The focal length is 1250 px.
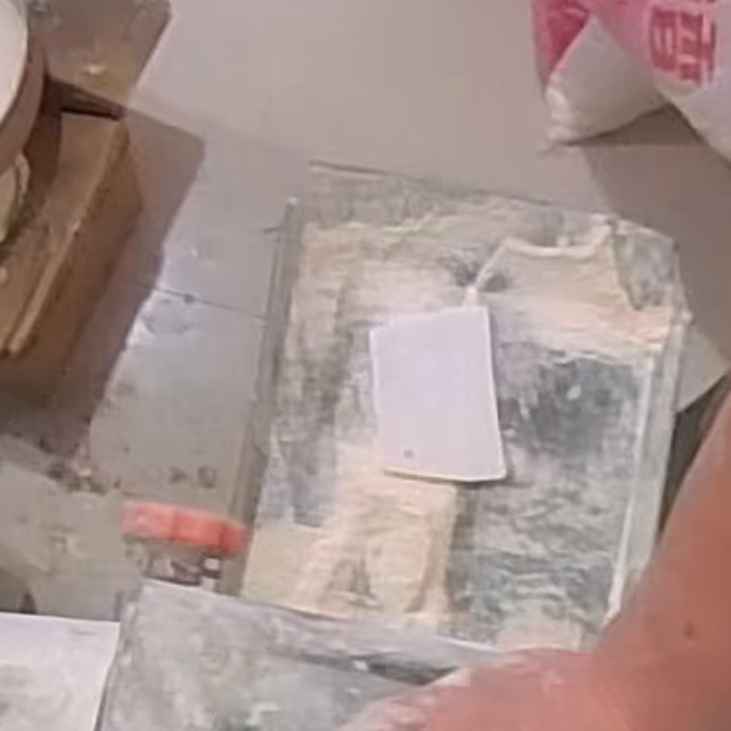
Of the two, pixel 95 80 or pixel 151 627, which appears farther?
pixel 95 80

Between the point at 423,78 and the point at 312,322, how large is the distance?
0.750 metres

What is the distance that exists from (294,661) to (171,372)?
869 mm

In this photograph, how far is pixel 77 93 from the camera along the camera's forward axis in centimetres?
119.7

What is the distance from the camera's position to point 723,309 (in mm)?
1624

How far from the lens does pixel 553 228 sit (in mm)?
946

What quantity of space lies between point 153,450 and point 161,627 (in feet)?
2.732

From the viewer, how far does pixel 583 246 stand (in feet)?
3.109

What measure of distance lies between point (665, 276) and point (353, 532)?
289 mm

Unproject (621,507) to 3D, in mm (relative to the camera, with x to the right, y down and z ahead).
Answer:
(183, 102, 909)

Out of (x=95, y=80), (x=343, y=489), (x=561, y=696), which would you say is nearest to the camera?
(x=561, y=696)

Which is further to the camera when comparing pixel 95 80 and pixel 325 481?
pixel 95 80

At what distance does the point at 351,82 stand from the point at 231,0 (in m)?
0.183

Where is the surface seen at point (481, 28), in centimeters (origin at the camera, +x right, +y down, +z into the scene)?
(14.2, -41.5, 158.6)

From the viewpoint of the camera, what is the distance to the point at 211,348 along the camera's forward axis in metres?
1.364

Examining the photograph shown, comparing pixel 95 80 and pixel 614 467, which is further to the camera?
pixel 95 80

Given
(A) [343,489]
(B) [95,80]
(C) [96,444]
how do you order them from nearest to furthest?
(A) [343,489] < (B) [95,80] < (C) [96,444]

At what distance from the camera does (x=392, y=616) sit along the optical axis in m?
0.887

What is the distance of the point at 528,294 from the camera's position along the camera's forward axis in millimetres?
951

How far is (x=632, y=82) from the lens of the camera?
1.409 metres

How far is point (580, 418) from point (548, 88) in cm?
62.4

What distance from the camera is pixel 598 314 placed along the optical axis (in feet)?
3.118

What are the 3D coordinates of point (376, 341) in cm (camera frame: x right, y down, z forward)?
(0.8, -1.7, 93.6)
